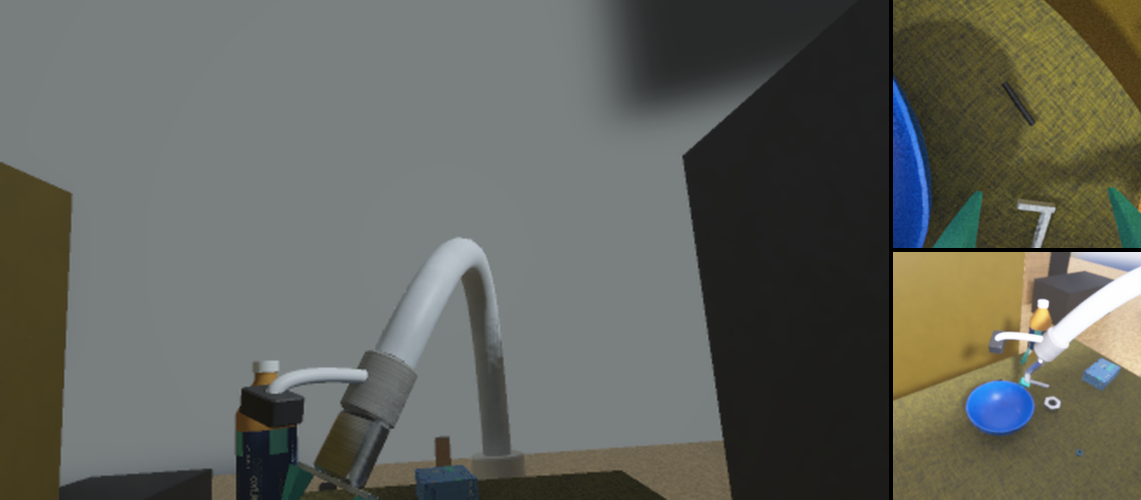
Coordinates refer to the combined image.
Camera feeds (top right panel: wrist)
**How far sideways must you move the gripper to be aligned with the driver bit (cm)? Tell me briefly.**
For the driver bit: 1.9cm left.

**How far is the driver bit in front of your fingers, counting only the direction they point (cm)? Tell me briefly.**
Something like 4.4cm.

